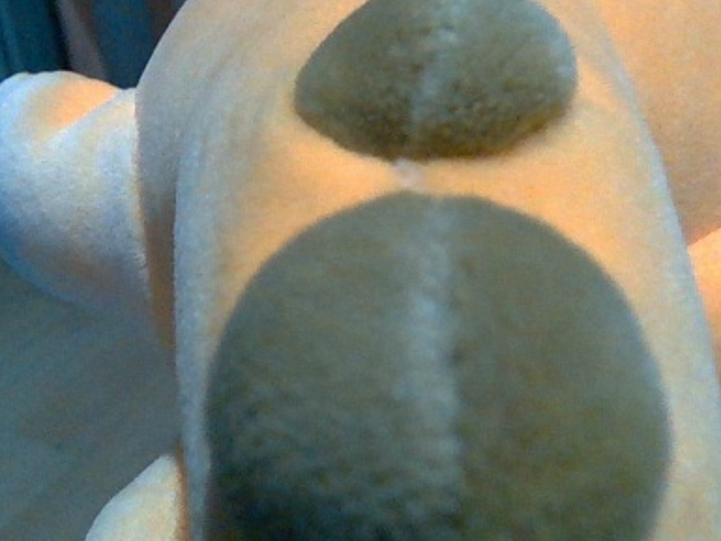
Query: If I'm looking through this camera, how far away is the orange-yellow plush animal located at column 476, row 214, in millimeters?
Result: 65 mm
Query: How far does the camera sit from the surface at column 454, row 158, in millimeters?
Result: 66 mm
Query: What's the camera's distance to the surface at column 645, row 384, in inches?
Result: 2.5 in
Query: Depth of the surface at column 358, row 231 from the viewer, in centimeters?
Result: 6.6 cm
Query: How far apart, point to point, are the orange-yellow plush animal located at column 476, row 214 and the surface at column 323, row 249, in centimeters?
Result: 1.4 cm
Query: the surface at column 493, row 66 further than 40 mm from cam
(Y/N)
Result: Y
